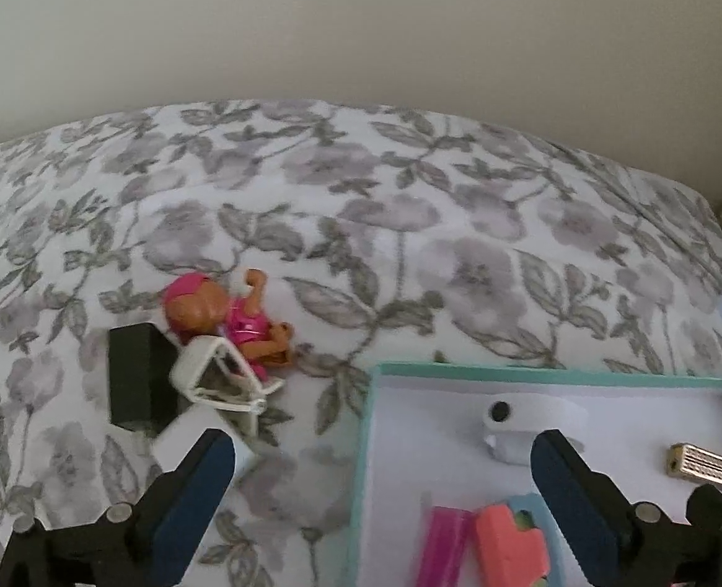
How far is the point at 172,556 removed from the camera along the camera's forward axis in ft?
0.20

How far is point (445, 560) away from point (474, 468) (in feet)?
0.17

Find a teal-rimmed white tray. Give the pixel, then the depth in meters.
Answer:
[367,460], 0.161 meters

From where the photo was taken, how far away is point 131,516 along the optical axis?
6.2cm

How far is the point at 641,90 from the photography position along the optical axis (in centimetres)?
29.4

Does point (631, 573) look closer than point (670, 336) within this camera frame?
Yes

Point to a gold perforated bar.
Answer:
(704,463)

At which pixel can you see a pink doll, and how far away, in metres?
(233,317), 0.193 metres

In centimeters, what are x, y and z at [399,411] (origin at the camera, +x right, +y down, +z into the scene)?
(2.0, 6.1, 18.9)

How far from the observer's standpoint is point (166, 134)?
0.33 meters

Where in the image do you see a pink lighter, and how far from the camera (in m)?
(435, 578), 0.137 m

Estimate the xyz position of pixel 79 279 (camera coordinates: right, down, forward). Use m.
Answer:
(-0.214, -0.016, 0.232)

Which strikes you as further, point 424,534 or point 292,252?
point 292,252

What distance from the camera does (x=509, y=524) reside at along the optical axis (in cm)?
14.0

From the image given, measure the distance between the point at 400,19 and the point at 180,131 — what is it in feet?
0.80

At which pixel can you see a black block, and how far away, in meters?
(137, 376), 0.160 meters

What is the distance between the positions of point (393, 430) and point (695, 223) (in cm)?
40.4

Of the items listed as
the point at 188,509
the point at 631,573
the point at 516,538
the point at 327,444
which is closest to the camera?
the point at 631,573

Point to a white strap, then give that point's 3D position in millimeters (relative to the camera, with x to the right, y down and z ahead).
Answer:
[531, 419], at (74, 54, 146)

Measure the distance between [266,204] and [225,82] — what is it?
21.5 cm

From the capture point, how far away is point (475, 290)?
0.23 metres

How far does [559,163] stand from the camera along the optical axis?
0.32 meters

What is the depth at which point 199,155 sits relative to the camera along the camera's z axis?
1.007 feet
